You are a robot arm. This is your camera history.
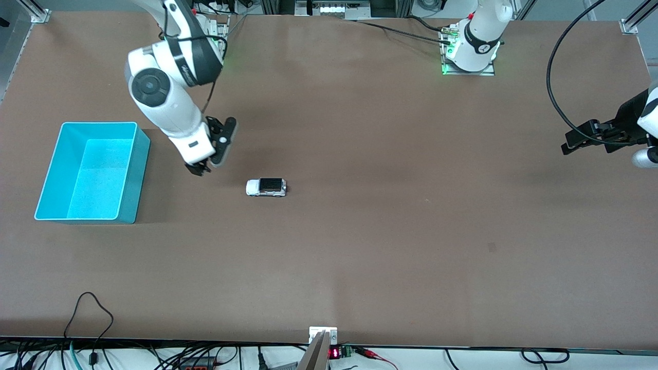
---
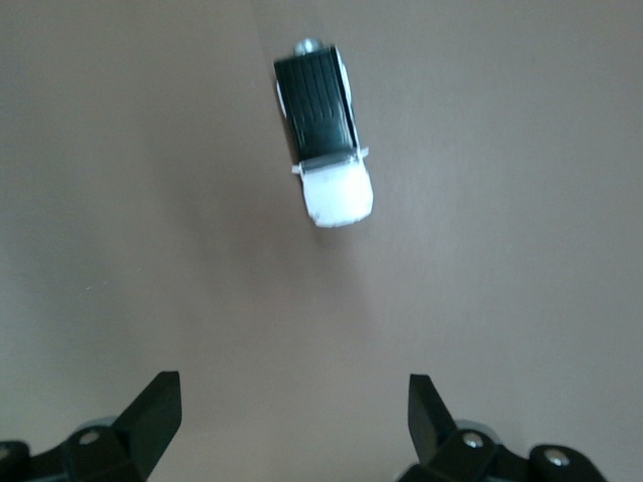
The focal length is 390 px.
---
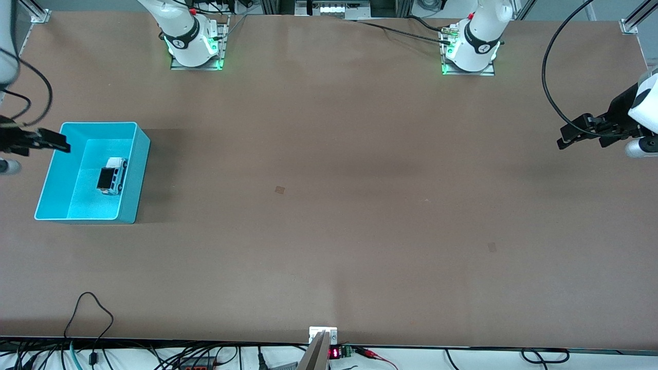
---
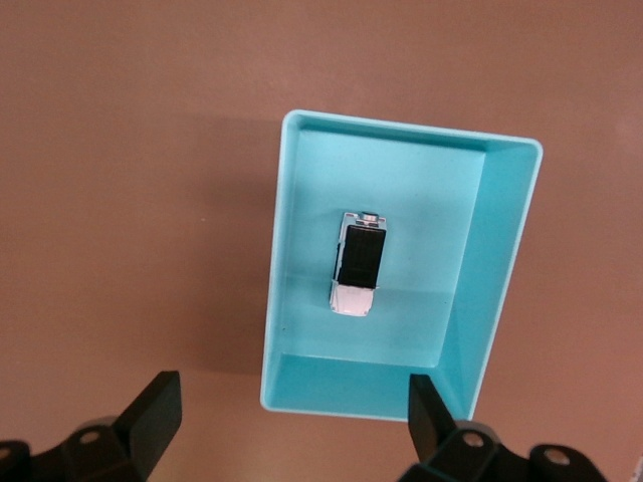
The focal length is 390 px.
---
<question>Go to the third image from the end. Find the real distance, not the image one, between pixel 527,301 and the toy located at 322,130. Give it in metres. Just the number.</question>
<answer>0.227</answer>
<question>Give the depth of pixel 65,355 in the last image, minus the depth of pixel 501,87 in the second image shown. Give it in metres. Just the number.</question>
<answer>0.219</answer>
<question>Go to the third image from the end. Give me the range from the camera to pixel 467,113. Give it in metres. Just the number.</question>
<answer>0.307</answer>
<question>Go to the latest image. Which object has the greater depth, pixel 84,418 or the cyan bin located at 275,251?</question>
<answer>pixel 84,418</answer>
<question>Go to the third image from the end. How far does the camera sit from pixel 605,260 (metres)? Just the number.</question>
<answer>0.322</answer>
